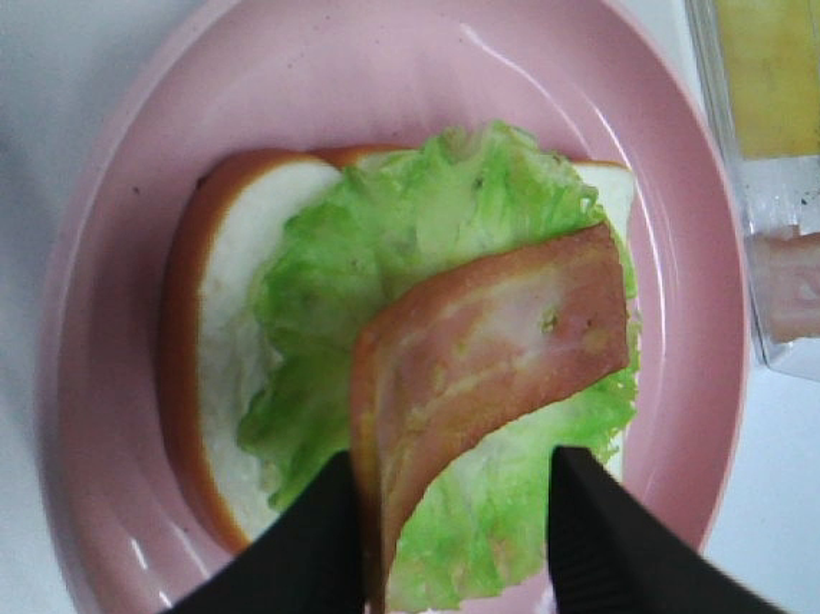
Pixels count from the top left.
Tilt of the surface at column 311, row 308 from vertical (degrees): 67
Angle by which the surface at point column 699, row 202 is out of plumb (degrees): 30
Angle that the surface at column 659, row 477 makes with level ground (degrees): 49
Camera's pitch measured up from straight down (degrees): 34
